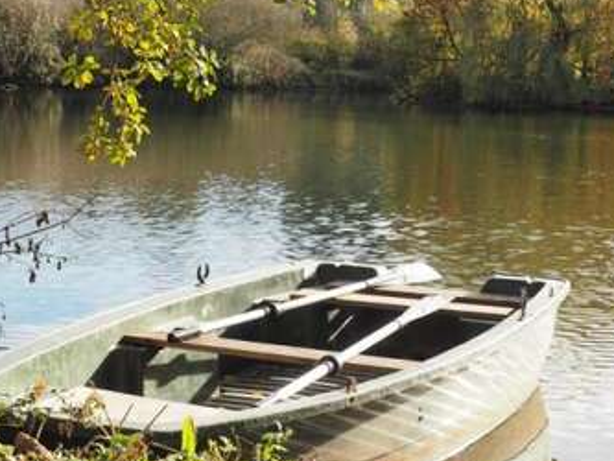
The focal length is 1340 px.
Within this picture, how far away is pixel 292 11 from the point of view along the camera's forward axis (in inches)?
2901

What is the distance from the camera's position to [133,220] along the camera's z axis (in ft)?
72.9

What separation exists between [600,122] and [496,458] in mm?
38783

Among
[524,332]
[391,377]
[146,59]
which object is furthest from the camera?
[524,332]

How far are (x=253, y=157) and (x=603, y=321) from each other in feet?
62.2

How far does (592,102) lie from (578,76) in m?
1.39

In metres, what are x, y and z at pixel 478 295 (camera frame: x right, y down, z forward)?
(1.65, 0.63, 12.81)

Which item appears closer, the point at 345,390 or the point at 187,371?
the point at 345,390

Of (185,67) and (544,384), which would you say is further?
(544,384)

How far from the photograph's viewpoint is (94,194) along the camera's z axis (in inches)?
988

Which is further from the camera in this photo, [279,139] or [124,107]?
[279,139]

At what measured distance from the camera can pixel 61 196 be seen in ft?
82.9

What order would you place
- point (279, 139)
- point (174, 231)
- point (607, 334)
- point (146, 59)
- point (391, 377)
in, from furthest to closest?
1. point (279, 139)
2. point (174, 231)
3. point (607, 334)
4. point (391, 377)
5. point (146, 59)

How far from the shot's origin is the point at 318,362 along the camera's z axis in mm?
10088

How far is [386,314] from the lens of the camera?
499 inches

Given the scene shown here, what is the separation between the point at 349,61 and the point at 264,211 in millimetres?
48551

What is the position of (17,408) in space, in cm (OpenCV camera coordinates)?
(-173, 107, 805)

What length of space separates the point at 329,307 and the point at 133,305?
7.85ft

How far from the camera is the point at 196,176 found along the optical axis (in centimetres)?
2919

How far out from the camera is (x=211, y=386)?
11035 millimetres

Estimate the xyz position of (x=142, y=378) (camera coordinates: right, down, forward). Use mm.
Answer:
(-1245, 1127, 10188)

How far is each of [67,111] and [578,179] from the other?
26646mm

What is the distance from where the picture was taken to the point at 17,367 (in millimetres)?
8941
